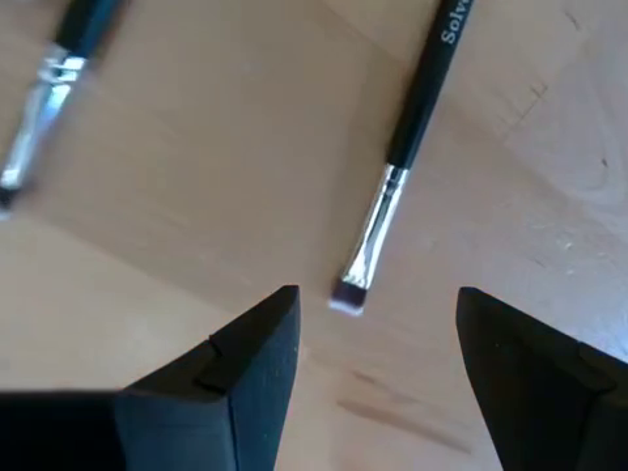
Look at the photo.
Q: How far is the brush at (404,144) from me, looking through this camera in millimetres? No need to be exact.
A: 115 millimetres.
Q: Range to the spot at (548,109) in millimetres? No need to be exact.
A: 114 millimetres.
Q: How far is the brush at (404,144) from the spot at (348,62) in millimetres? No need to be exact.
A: 26 millimetres.
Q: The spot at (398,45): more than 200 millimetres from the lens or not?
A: No.
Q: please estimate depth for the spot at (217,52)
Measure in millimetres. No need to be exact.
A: 108 millimetres.
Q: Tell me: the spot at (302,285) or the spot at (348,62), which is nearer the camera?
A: The spot at (348,62).
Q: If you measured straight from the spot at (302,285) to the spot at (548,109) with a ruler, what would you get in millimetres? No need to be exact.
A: 91 millimetres.
